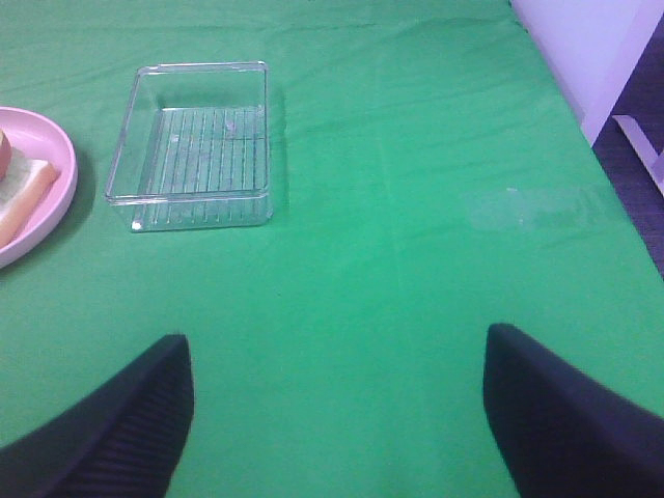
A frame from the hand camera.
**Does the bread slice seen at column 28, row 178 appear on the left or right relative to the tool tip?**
It's left for the bread slice seen at column 28, row 178.

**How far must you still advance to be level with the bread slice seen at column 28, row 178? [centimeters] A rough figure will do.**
The bread slice seen at column 28, row 178 is 35 cm ahead.

